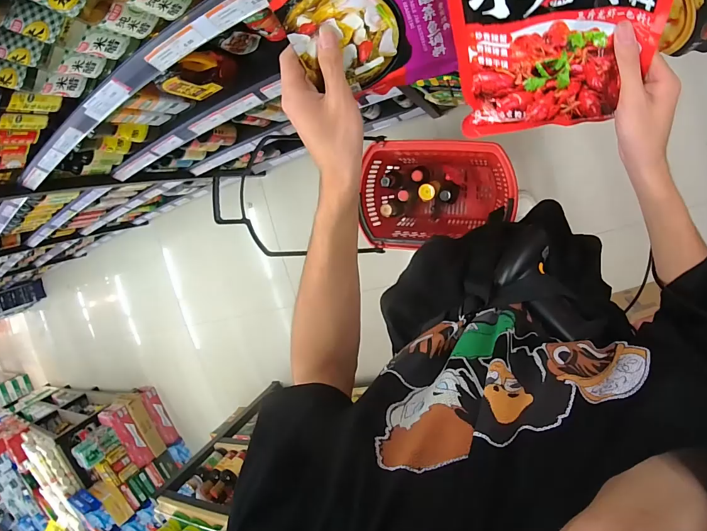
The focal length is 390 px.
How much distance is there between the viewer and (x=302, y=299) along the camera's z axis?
410mm

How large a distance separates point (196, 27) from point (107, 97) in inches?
8.01

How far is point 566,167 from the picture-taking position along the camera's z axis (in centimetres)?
111.9

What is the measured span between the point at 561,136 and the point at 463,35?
104.7 centimetres

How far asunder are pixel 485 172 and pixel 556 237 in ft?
2.789

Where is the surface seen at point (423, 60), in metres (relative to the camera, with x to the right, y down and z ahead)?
(0.065, -0.203, 0.341)

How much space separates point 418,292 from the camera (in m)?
0.527

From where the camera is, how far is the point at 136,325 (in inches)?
163.83

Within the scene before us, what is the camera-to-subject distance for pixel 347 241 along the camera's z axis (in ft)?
1.271

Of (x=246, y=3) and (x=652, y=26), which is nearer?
(x=652, y=26)

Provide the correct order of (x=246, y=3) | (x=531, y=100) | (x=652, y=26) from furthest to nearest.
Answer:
(x=246, y=3) > (x=531, y=100) > (x=652, y=26)

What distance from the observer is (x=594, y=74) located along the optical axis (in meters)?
0.250

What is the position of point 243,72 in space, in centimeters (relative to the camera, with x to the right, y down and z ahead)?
(-24.2, -38.6, 70.6)

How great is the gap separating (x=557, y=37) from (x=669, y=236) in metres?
0.214

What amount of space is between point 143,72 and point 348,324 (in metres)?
0.448

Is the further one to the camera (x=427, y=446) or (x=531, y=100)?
(x=531, y=100)

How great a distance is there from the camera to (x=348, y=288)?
411 millimetres

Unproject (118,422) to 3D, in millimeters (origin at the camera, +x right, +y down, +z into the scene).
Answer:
(-1348, 888, 1748)

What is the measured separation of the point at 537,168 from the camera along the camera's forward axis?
120.3 cm

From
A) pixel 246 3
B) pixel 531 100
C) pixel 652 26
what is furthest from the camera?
pixel 246 3

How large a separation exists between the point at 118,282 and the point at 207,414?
2952 millimetres

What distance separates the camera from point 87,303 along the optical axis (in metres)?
4.438
